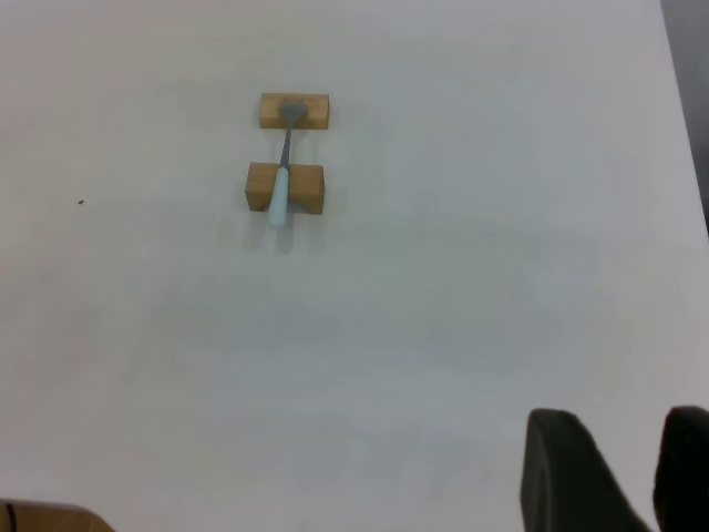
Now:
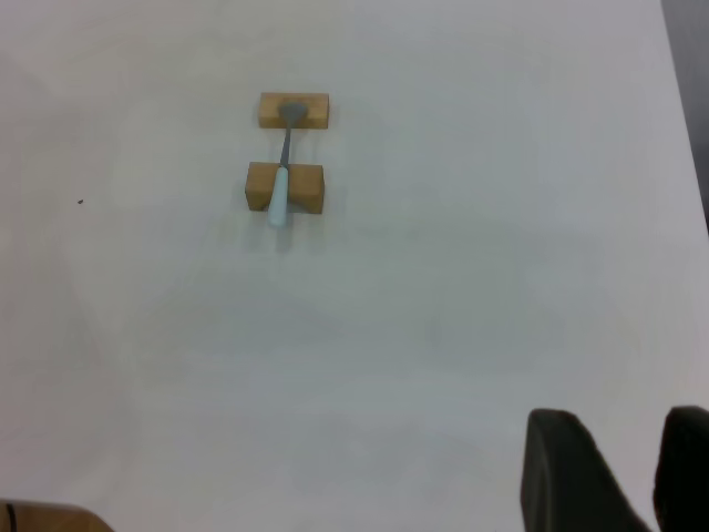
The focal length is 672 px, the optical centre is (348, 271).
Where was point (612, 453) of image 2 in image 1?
[611, 453]
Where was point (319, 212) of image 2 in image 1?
[319, 212]
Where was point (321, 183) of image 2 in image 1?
[322, 183]
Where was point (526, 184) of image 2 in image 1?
[526, 185]
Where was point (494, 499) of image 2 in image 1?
[494, 498]
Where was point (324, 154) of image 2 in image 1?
[324, 154]
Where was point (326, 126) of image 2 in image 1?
[326, 127]
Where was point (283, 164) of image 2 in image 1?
[283, 165]
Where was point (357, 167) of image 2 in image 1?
[357, 168]
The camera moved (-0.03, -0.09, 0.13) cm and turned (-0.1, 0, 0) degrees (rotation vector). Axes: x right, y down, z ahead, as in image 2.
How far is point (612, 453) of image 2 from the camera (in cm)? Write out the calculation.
Same point in image 1: (611, 453)
Lens distortion: small
Corrected for the turn = (611, 453) rotated by (0.1, 0, 0) degrees = (611, 452)
Parallax in x = 611 - 612 = -1 px, too small to triangulate
Depth by eye: about 45.9 cm
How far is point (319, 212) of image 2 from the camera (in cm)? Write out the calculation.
Same point in image 1: (319, 212)
Lens distortion: small
Corrected for the turn = (319, 212) rotated by (0.1, 0, 0) degrees = (319, 211)
Parallax in y = 211 - 212 = -1 px, too small to triangulate
Depth by eye: about 55.4 cm
